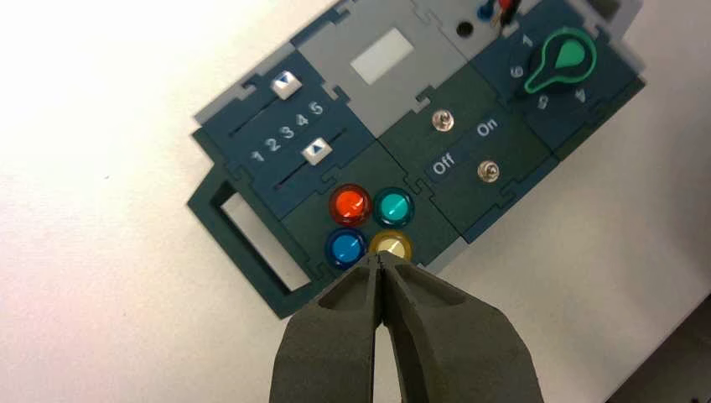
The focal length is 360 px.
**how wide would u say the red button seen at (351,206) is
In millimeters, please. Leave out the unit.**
31

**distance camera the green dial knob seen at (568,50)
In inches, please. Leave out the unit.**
10.8

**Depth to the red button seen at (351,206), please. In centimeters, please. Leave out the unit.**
27.5

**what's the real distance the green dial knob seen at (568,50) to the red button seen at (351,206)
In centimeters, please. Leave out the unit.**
20.4

